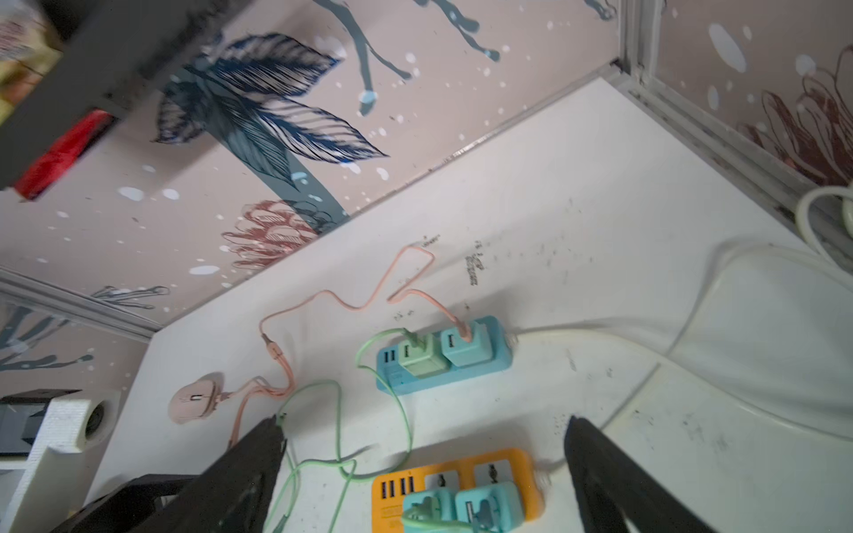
Q1. whats the distance gripper tips -> the teal plug near (463, 352)
A rough figure will do. Reply in plain English.
A1. It measures 195 millimeters.

